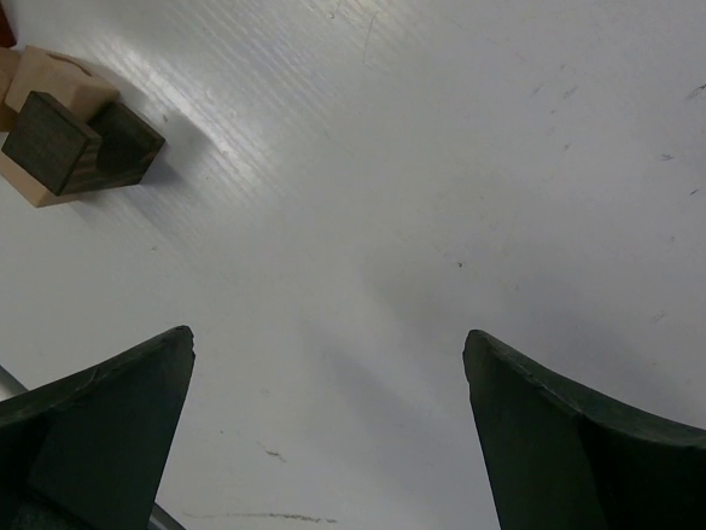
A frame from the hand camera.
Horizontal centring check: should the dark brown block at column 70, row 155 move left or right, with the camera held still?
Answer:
right
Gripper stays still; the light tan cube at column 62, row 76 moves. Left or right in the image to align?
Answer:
right
